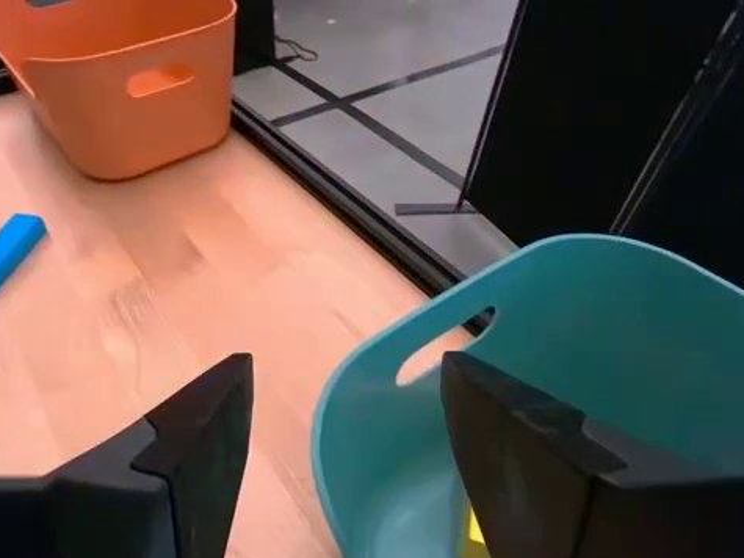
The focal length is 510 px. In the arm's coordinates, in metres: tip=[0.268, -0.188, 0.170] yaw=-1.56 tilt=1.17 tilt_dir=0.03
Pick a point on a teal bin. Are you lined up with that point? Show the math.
Teal bin: pixel (646, 342)
Spot straight below the gripper: below the image
Offset right in the image ≈ 0.145 m
Offset up in the image ≈ 0.084 m
Image right, in the arm's axes = (cos(yaw), sin(yaw)) = (cos(-1.56), sin(-1.56)) = (0.011, -1.000)
Image up, in the arm's axes = (-sin(yaw), cos(yaw)) = (1.000, 0.011)
Move = offset right × image right + offset up × image up = 0.145 × (0.011, -1.000) + 0.084 × (1.000, 0.011) = (0.086, -0.144) m
Goal = tip + move = (0.268, -0.188) + (0.086, -0.144) = (0.354, -0.332) m
Length of the move = √(0.086² + (-0.144)²) = 0.168 m
Lined up (within 0.02 m)? 0.168 ≥ 0.02, so no
